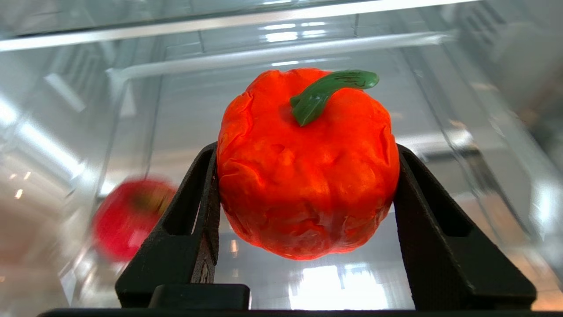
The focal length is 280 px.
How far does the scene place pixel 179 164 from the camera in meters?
0.328

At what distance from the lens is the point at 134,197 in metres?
0.246

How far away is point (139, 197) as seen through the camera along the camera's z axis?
9.71 inches

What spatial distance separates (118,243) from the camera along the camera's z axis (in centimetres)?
22.5
